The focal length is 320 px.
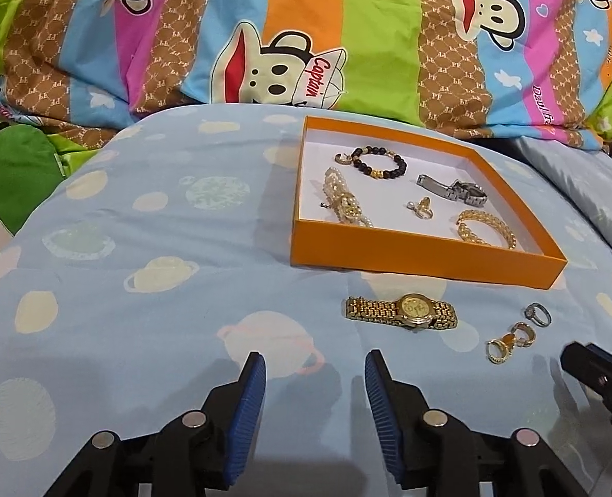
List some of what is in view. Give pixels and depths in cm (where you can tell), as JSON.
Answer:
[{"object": "pale blue cover", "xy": [118, 271], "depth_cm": 17.0}, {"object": "small charm", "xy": [423, 208], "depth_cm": 25.4}, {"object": "orange tray", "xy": [417, 256], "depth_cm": 17.9}, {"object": "silver watch", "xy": [456, 189], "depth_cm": 27.9}, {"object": "striped cartoon-monkey blanket", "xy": [365, 34], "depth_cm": 45.1}, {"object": "silver ring", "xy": [538, 314]}]

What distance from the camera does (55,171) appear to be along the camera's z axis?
0.374m

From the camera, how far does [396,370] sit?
0.142 metres

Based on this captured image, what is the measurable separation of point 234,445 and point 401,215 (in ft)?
0.710

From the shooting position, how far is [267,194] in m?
0.247

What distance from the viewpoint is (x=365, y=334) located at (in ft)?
0.513

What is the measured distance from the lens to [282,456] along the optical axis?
0.106 meters

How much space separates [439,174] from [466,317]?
0.203 metres

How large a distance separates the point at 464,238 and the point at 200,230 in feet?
0.649

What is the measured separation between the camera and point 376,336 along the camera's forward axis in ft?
0.511

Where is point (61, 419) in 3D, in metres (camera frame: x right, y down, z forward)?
(-0.114, 0.075, 0.097)

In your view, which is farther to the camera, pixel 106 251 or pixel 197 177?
pixel 197 177

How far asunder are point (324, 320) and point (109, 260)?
0.140 m

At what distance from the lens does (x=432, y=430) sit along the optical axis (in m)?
0.066

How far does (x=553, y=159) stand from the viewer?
0.408 metres

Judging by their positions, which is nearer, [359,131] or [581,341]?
[581,341]

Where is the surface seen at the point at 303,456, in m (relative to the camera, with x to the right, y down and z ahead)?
(-0.001, 0.082, 0.107)

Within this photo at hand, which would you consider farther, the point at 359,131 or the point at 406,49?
the point at 406,49
